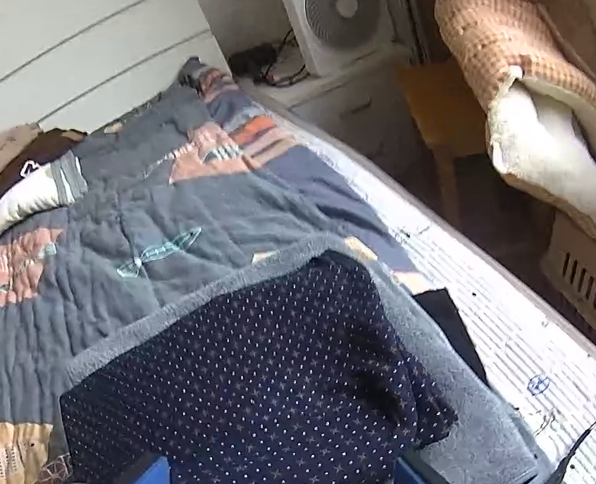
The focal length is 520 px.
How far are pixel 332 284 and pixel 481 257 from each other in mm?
363

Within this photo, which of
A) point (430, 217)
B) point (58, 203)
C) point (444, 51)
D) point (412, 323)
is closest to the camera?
point (412, 323)

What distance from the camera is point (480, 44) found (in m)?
0.85

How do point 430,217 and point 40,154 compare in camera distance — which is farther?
point 40,154

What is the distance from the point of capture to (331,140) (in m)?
1.10

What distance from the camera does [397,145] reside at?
1.58 metres

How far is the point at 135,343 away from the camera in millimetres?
507

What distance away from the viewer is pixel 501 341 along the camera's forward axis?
0.61 m

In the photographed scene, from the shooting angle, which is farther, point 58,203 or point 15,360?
point 58,203

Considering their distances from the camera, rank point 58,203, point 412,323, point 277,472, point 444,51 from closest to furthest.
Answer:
point 277,472 → point 412,323 → point 58,203 → point 444,51

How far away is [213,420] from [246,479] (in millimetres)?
66

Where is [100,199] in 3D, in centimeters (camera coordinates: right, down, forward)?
(-46.2, -11.2, 118.1)

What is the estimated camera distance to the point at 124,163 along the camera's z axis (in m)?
1.28

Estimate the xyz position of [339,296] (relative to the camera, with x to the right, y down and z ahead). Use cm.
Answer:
(3.5, 4.6, 44.6)

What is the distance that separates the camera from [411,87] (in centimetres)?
112.9

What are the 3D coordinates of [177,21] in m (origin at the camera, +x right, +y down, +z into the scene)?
(-0.337, -0.651, 1.402)

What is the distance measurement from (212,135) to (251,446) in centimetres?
96.7

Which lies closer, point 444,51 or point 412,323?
point 412,323

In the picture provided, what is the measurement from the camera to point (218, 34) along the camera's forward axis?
149.8 centimetres

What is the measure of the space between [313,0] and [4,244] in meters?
1.01

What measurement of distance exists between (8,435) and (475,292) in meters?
0.75

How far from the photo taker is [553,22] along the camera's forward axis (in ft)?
3.19

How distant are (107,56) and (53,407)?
100.7cm
